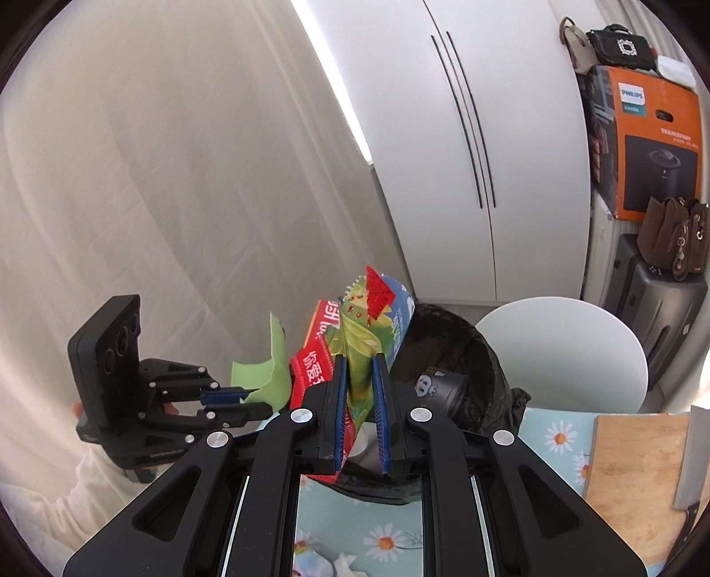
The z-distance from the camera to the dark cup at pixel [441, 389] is 34 centimeters.
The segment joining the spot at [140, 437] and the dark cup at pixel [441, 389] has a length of 34 centimeters.
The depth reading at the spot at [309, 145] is 84 centimeters.
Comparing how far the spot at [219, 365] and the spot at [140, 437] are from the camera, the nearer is the spot at [140, 437].
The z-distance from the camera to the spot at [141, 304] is 46 centimeters.
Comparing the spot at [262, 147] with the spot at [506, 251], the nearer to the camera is the spot at [262, 147].
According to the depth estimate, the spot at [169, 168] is 48 centimeters from the camera.
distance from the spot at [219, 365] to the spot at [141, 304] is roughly 26 centimeters
